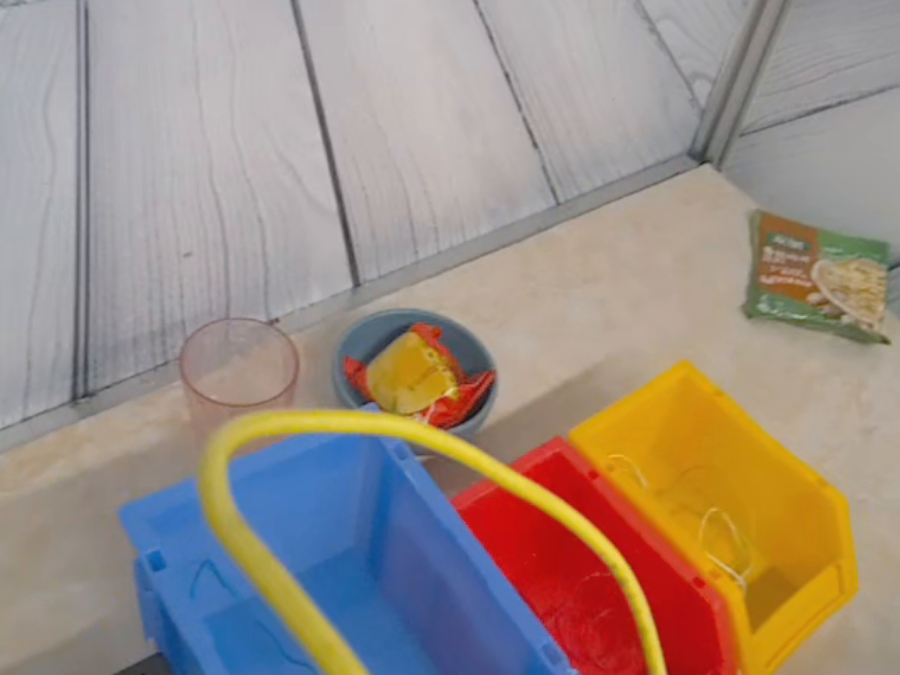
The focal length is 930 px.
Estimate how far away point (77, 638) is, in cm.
53.0
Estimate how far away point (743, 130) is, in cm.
93.0
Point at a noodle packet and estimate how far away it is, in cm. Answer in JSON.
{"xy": [810, 277], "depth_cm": 82.2}
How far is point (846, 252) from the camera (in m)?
0.848
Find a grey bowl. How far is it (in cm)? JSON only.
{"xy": [365, 345], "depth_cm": 66.2}
